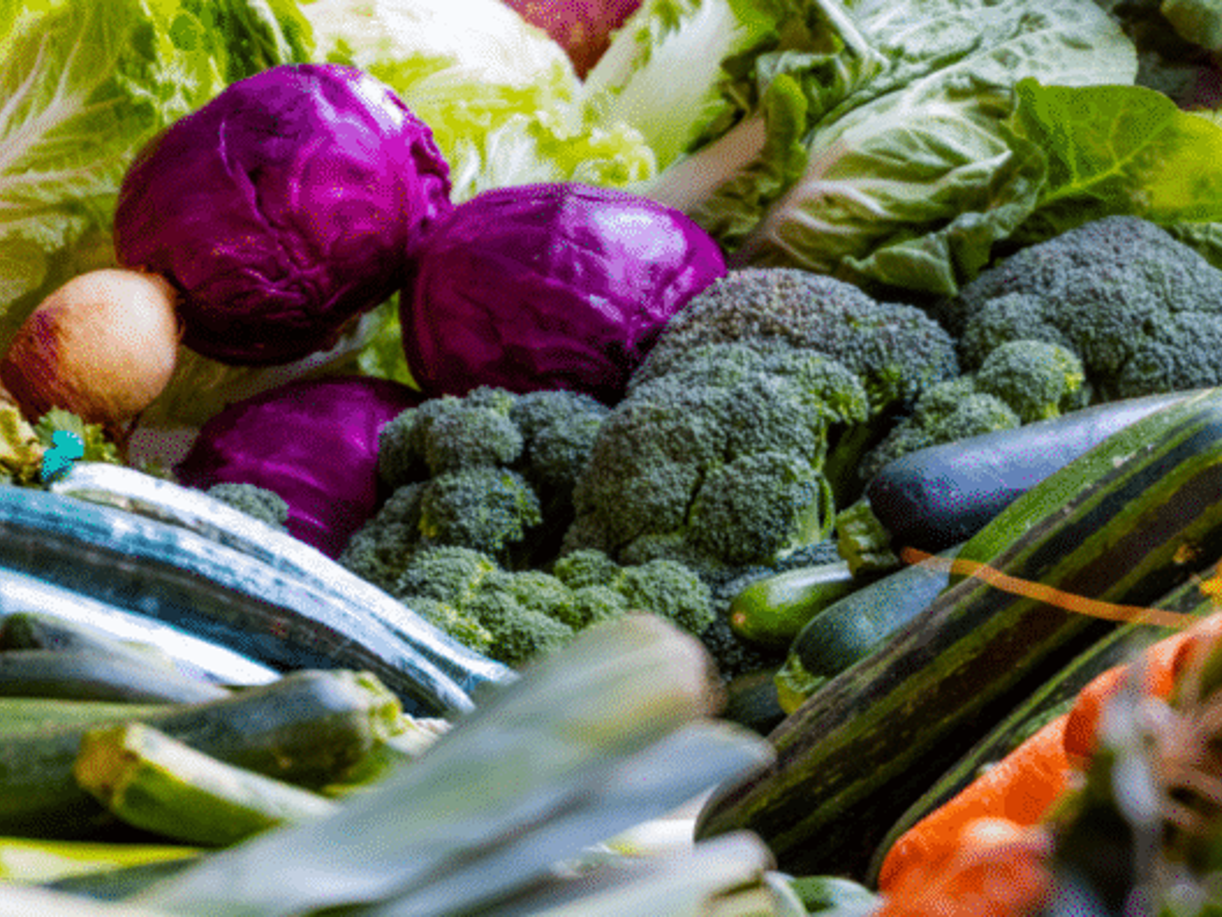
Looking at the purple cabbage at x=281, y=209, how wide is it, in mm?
Around 146mm.
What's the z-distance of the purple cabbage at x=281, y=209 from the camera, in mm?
Around 810mm.
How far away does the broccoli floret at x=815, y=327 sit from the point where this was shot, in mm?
Around 774mm.
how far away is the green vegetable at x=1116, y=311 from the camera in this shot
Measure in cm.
Around 76.8cm.
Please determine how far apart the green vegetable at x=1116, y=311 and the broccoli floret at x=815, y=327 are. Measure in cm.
Around 13.9cm.
